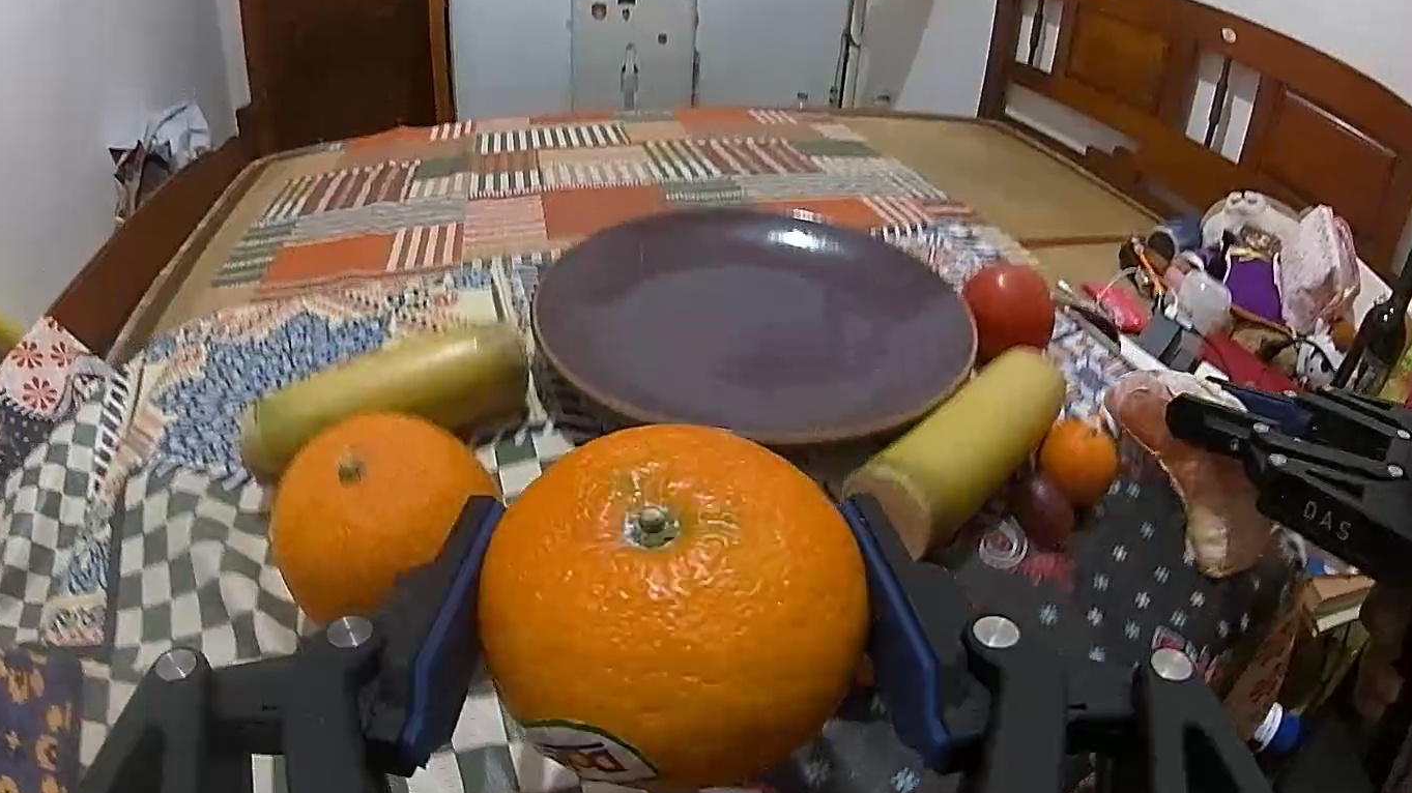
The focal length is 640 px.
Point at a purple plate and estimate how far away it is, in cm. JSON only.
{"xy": [769, 327], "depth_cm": 28.4}
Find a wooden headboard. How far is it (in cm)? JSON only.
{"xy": [1178, 98], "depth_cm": 97.6}
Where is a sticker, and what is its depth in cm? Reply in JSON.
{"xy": [591, 753], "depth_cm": 7.2}
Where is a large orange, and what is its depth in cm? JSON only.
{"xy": [671, 593], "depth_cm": 7.6}
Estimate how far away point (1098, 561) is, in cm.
18.0
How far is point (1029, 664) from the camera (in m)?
0.07
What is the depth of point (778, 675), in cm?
7.3
